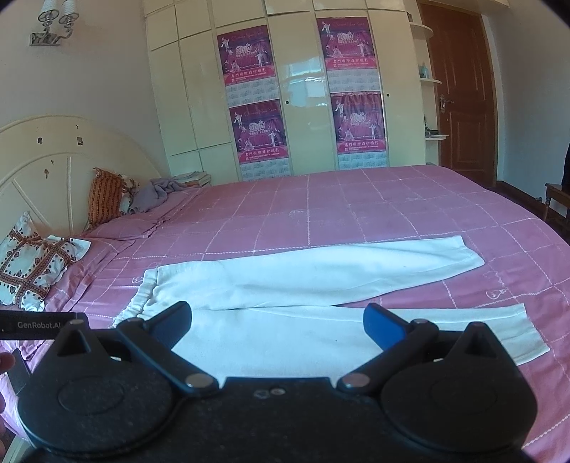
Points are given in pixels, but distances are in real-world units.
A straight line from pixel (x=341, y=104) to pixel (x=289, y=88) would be 0.40 m long.
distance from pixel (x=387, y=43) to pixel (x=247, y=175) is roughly 1.53 m
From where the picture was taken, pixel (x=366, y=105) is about 1.70 m away.
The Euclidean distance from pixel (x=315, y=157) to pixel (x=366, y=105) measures 0.56 m.
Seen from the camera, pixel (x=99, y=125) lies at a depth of 1.15 m.
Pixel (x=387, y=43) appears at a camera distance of 1.43 m.
